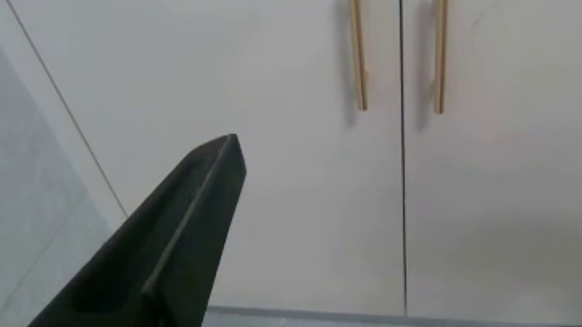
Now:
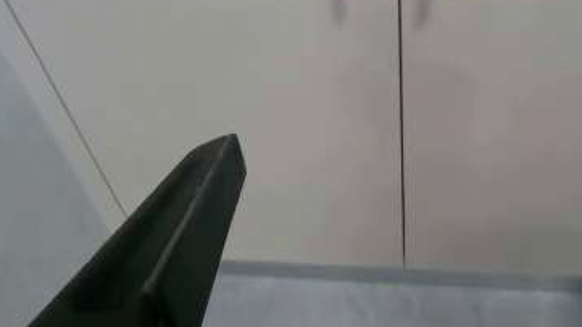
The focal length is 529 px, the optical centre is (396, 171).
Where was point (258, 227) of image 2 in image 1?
[276, 281]
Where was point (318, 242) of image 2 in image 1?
[329, 294]
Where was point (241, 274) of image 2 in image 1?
[257, 316]
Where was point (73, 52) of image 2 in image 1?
[120, 144]
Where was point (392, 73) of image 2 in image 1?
[396, 165]
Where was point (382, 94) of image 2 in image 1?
[387, 180]
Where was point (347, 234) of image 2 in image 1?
[355, 287]
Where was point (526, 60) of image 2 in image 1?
[511, 157]
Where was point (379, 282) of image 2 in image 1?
[383, 323]
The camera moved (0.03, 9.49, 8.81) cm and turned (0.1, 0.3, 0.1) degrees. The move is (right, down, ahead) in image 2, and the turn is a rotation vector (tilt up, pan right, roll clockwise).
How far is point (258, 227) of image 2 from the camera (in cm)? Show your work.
In image 1: (276, 281)
Lens distortion: small
Without the rotation = (276, 281) rotated by (-0.1, -0.3, -0.1) degrees = (273, 282)
Parallax in y = 282 - 227 = 55 px
Pixels from centre = 282 - 171 = 111 px
Depth = (focal length * move down - pixels from centre * move ahead) / parallax = (529 * 9.49 - 111 * 8.81) / 55 = (5020.21 - 977.91) / 55 = 4042.3 / 55 = 73.5 cm
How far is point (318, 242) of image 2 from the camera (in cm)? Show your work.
In image 1: (329, 294)
Lens distortion: small
Without the rotation = (329, 294) rotated by (-0.1, -0.3, -0.1) degrees = (326, 295)
Parallax in y = 295 - 242 = 53 px
Pixels from centre = 295 - 171 = 124 px
Depth = (focal length * move down - pixels from centre * move ahead) / parallax = (529 * 9.49 - 124 * 8.81) / 53 = (5020.21 - 1092.44) / 53 = 3927.77 / 53 = 74.1 cm
